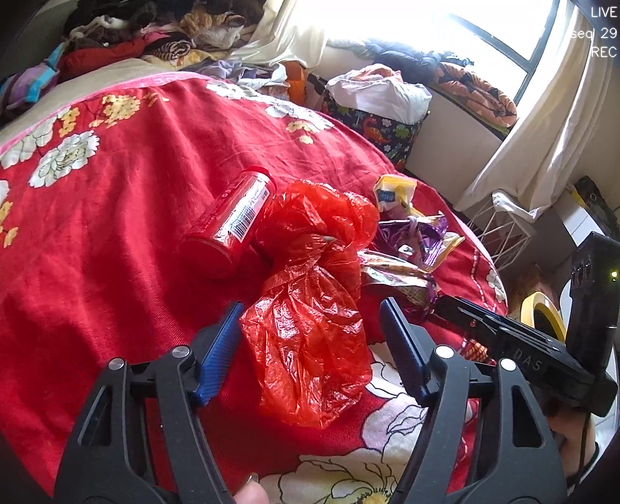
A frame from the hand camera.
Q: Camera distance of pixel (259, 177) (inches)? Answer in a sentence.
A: The range from the camera to pixel (259, 177) is 6.4 in.
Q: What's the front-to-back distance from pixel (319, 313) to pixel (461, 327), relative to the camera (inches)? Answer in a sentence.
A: The camera's distance to pixel (461, 327) is greater than its distance to pixel (319, 313) by 1.6 in.
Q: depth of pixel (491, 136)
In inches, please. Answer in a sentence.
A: Pixel (491, 136) is at a depth of 37.1 in.
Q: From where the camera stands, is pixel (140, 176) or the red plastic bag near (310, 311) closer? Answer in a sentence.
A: Of the red plastic bag near (310, 311) and pixel (140, 176), the one nearer the lens is the red plastic bag near (310, 311).
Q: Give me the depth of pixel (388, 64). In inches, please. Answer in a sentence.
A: Pixel (388, 64) appears at a camera distance of 40.3 in.
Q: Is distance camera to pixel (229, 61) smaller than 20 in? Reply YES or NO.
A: NO
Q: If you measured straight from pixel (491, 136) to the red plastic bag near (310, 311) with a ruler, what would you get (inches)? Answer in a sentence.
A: The vector from pixel (491, 136) to the red plastic bag near (310, 311) has a length of 58.1 in.
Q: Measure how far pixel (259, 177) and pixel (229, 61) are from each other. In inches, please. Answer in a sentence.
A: Measured in 3D, the distance from pixel (259, 177) to pixel (229, 61) is 54.3 in.
